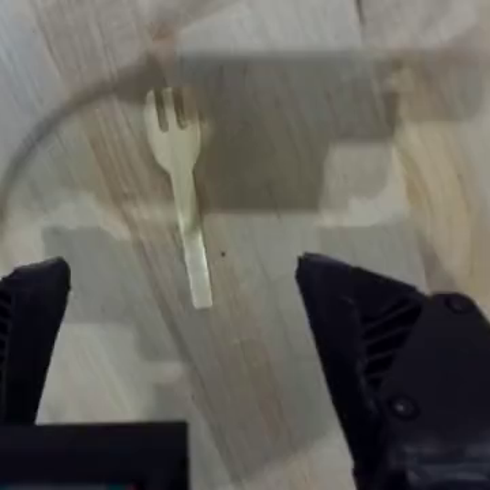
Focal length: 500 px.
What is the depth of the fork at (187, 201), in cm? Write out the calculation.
Physical size ~ 11.1 cm
Opposite edges: (165, 89), (209, 307)
Size in the image = sqrt((209 - 165)**2 + (307 - 89)**2) = 222 px
Depth = focal length * physical size / size in the image = 500 * 11.1 / 222 = 25.0 cm
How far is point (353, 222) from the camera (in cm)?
24.7
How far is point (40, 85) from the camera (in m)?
0.234
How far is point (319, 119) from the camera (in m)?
0.232
